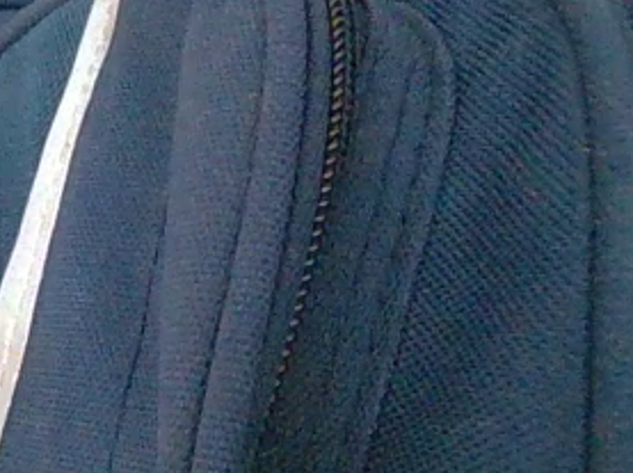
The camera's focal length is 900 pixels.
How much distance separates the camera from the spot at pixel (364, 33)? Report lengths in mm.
110
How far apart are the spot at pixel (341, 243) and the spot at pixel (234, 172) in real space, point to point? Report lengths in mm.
14
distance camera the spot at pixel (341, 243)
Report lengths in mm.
100
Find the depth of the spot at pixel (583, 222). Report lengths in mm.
97
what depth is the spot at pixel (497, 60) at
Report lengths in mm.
110
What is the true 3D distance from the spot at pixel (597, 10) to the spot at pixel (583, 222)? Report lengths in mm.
24
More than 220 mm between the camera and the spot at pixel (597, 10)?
No.
